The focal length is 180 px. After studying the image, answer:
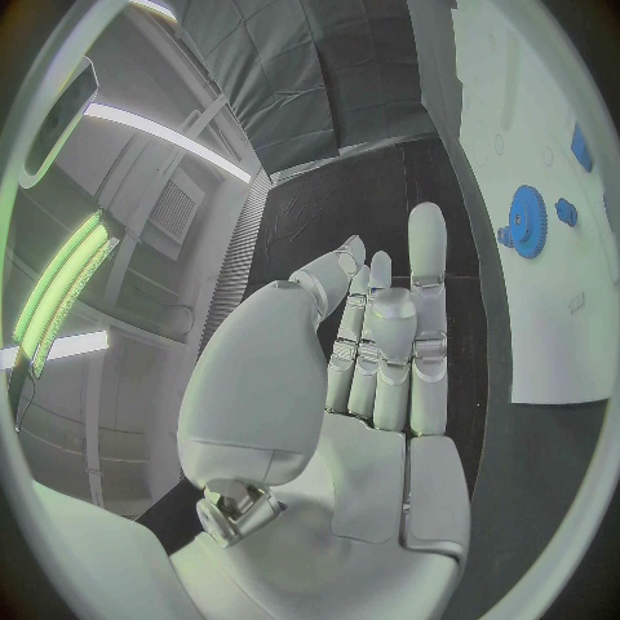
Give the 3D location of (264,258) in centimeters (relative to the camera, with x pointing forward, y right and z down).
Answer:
(107.6, -31.1, -26.8)

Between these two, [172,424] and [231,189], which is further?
[231,189]

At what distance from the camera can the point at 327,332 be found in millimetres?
743

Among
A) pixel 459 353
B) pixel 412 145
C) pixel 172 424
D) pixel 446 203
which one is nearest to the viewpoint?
pixel 459 353

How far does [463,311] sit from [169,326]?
2.132m

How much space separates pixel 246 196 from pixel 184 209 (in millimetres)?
686

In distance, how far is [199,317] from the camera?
4.235 ft

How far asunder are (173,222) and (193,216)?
222 mm

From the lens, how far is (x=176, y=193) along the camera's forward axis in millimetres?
1294

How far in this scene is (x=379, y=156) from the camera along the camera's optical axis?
34.25 inches

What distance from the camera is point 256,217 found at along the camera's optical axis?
1.262 metres

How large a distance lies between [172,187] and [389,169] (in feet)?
6.285

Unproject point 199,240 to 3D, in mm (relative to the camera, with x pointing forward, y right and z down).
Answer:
(1526, -1162, -579)

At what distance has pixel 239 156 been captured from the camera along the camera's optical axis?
1.962m

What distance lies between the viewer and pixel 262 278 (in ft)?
3.404

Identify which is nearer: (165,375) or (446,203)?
(446,203)

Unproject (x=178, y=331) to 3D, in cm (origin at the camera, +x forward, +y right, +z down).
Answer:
(133.7, -123.7, 14.9)

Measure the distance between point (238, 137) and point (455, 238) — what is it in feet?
9.236

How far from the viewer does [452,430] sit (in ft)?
1.491

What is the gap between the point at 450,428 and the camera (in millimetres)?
461

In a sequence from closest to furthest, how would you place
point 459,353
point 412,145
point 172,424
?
point 459,353 → point 412,145 → point 172,424

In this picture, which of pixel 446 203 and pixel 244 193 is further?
pixel 244 193

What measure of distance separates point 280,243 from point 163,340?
3.986 feet
